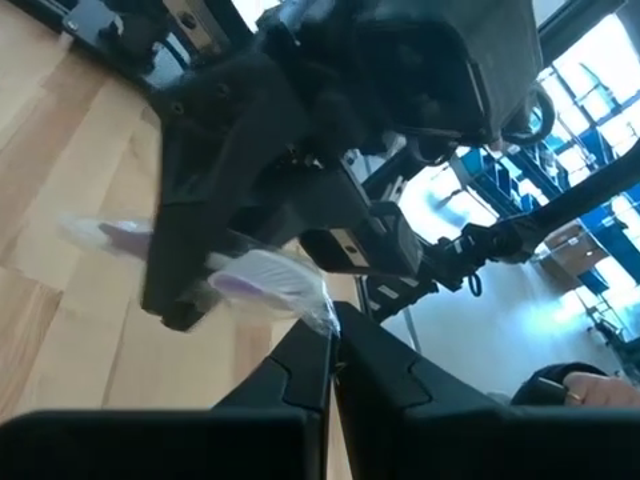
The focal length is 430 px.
Would you say the point at (587,111) lies more than 2.1 m from where the camera is?
Yes.
Would you say the point at (639,47) lies more than 2 m from where the camera is?
Yes.
Would you say the point at (330,43) lies more than 0.07 m from where the camera is?
Yes.
Would you say the point at (383,386) lies more than 0.1 m from where the camera is?
No.
Would you say the point at (210,72) lies more than 0.33 m from where the camera is?
No.
Would you say the point at (407,383) lies more than 0.16 m from where the camera is?
No.
